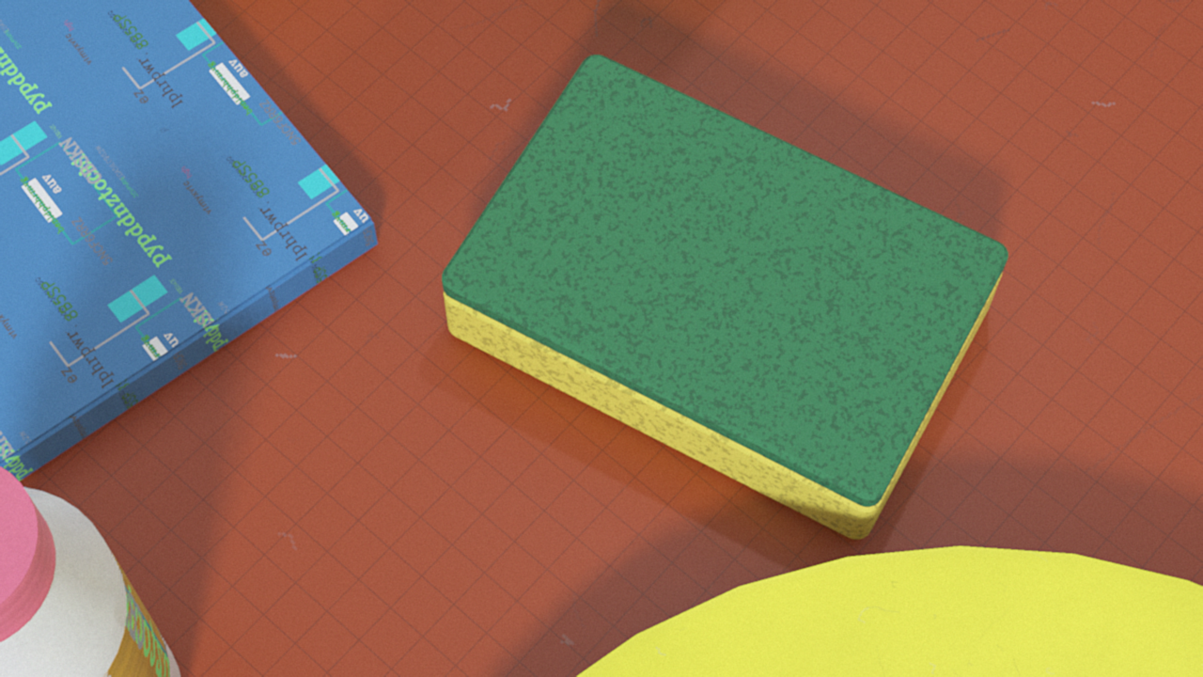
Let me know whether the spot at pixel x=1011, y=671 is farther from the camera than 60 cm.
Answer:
No
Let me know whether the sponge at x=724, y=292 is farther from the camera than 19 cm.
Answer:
Yes
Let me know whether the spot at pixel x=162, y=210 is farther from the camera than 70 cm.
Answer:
No
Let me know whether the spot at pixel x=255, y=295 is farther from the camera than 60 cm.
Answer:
No
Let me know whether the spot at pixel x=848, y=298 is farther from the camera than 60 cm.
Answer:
No
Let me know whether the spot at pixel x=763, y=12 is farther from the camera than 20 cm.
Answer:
Yes
